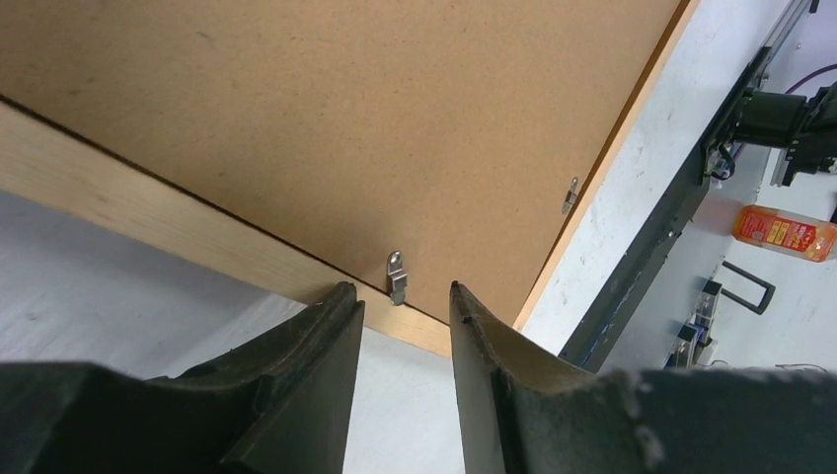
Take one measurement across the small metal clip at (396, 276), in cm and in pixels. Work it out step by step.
Actual size ≈ 2.3 cm
Opposite edges: (396, 251), (396, 305)
Size in pixels = 305 - 251 = 54 px
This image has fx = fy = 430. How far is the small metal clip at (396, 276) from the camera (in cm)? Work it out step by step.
Distance from the camera = focal length × actual size / size in pixels = 430 × 2.3 / 54 = 18.3 cm
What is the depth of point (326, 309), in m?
0.11
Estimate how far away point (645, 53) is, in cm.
27.2
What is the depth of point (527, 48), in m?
0.19
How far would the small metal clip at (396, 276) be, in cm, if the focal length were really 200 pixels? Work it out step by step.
Distance from the camera = focal length × actual size / size in pixels = 200 × 2.3 / 54 = 8.5 cm
